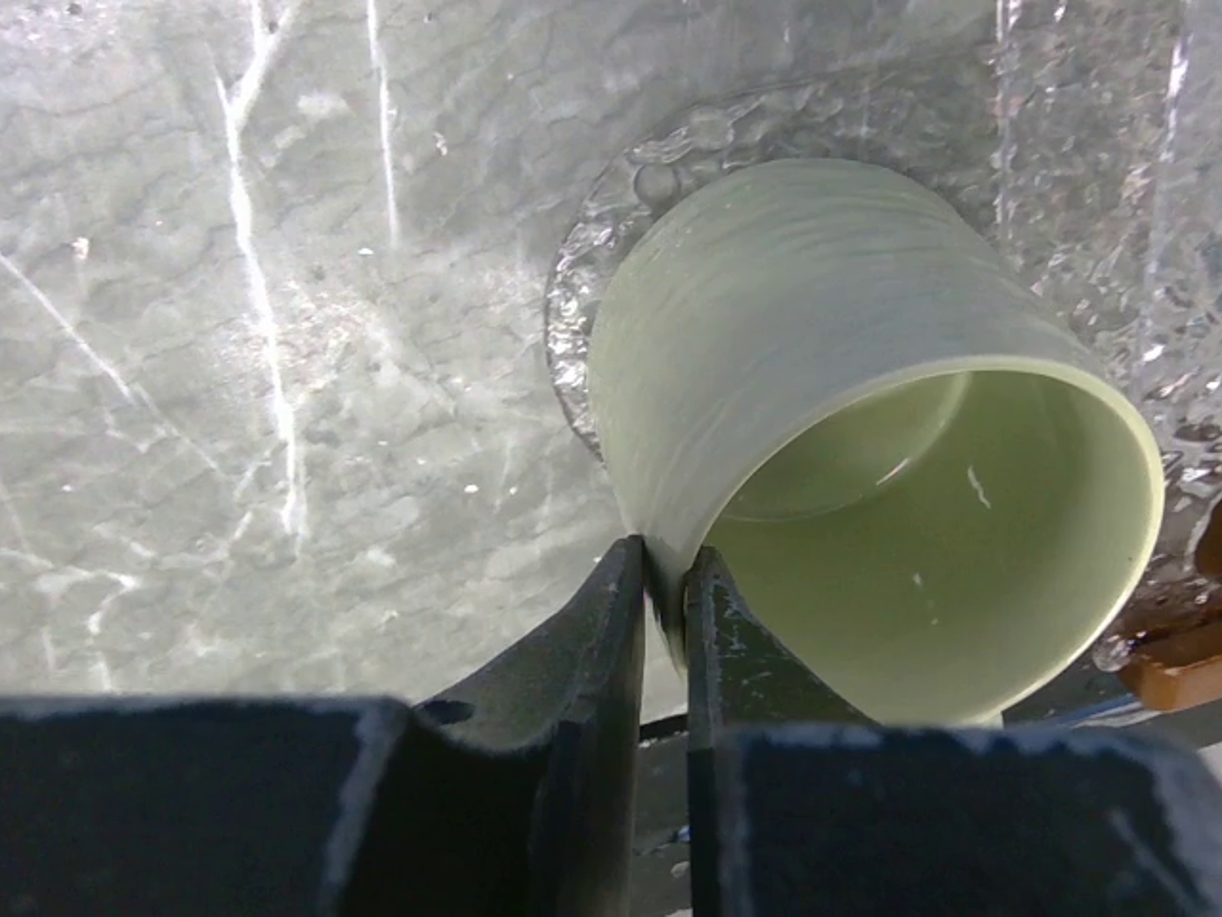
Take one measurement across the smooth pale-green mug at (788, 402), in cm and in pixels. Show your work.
Actual span: about 12.4 cm
Endpoints: (640, 242), (1046, 681)
Span in the image = sqrt((1046 - 640)^2 + (681 - 242)^2) = 598 px
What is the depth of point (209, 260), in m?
0.18
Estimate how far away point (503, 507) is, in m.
0.23
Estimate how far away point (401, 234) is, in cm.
18.0
